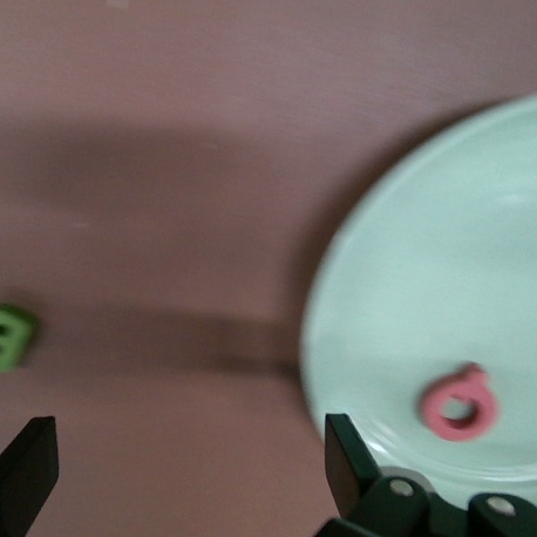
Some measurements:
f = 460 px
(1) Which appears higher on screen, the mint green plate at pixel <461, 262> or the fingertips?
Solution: the mint green plate at pixel <461, 262>
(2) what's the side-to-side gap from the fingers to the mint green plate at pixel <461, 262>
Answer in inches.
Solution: 4.5 in right
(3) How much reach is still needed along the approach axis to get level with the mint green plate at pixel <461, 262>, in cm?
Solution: 3.7 cm
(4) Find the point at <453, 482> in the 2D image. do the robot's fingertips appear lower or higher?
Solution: higher
